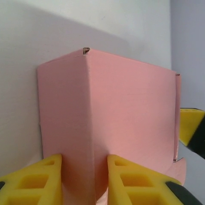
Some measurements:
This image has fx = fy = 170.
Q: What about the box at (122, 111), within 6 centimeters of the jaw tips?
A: yep
